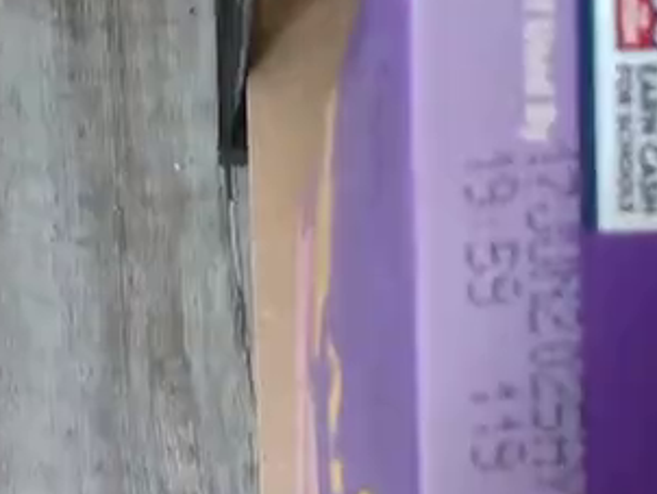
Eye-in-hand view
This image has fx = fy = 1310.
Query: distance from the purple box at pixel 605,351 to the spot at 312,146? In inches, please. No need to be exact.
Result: about 8 inches
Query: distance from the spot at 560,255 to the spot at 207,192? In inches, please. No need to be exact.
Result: about 11 inches
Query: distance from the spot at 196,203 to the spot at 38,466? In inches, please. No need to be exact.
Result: about 3 inches
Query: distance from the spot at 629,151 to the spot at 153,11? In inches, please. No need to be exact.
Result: about 12 inches
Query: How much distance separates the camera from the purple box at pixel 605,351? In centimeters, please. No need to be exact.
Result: about 10 centimeters
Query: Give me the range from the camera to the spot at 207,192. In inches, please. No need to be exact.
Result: about 15 inches
